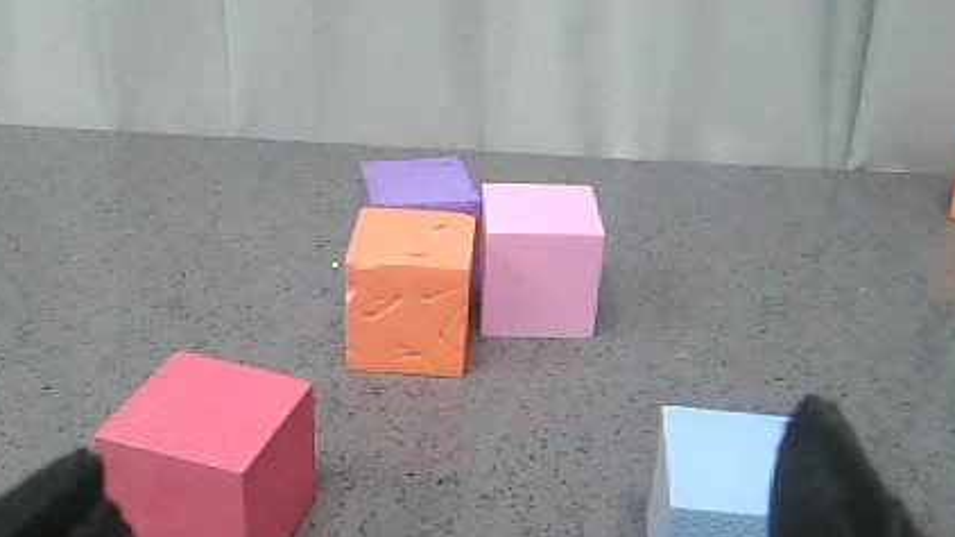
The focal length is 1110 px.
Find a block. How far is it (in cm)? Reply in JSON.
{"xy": [207, 454], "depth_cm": 39.9}
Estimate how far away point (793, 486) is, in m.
0.106
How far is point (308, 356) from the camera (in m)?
0.564
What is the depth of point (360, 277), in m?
0.525
